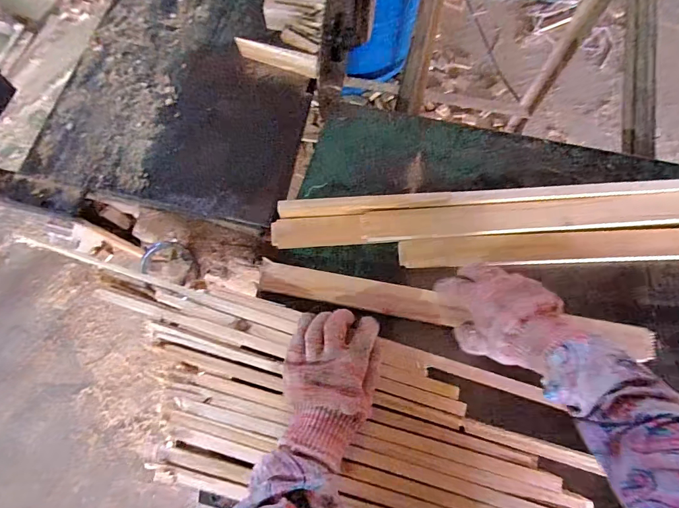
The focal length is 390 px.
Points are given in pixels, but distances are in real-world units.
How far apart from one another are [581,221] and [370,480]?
0.43 metres

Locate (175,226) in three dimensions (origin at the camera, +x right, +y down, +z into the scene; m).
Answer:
(-0.259, -0.044, 0.605)

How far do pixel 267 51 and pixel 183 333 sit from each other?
0.46 meters

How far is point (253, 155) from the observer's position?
0.60m

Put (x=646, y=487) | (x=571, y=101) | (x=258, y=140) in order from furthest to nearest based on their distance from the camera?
1. (x=571, y=101)
2. (x=258, y=140)
3. (x=646, y=487)

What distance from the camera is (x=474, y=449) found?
0.44m

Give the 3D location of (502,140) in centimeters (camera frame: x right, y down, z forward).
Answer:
(25.0, -17.5, 60.2)

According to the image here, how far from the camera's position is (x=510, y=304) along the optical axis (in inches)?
16.39

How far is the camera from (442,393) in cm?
45.4

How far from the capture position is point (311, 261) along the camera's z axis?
54.5cm

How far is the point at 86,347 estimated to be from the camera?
1.26 meters

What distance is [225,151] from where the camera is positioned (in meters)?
0.60

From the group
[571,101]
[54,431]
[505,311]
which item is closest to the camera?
[505,311]

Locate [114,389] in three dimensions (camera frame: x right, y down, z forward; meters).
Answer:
(-0.715, 0.429, 1.213)

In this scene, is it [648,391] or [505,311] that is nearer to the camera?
[648,391]

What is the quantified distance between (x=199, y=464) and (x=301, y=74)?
1.860 feet

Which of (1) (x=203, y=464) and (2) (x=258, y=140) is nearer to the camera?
(1) (x=203, y=464)

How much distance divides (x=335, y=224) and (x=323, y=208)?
1.12 inches

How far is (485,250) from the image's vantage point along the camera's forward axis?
1.802ft

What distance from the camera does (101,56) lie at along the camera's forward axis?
2.120ft

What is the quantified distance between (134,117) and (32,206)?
21.2 cm

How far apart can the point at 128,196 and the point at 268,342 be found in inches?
13.03
